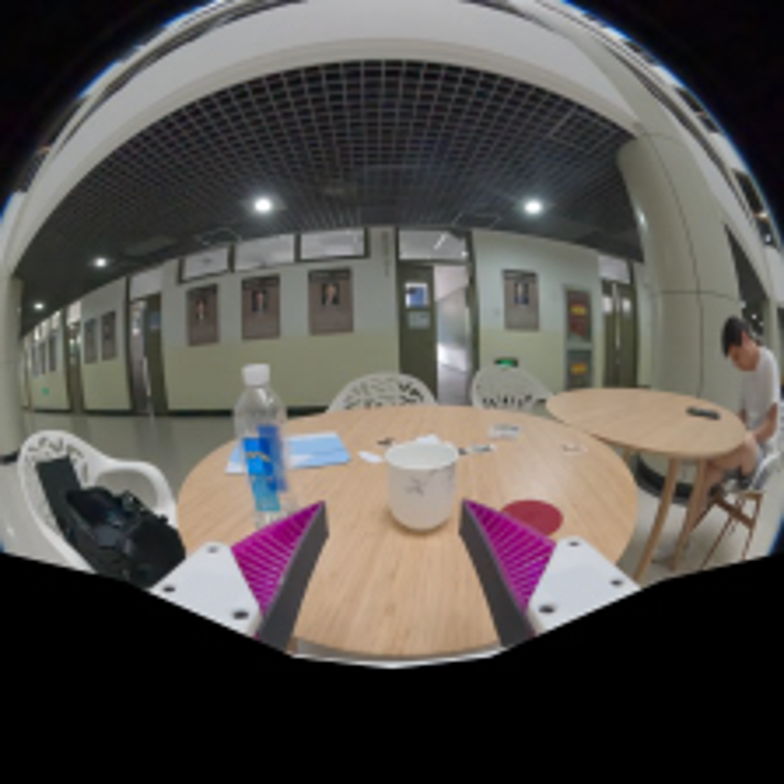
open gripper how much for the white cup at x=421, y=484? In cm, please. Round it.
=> 8 cm or so.
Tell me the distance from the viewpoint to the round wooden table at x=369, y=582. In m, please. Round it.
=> 0.28 m or so.
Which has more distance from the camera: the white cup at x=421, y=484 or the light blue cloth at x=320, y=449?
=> It would be the light blue cloth.
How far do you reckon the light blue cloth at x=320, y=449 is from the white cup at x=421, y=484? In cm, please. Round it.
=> 40 cm or so.
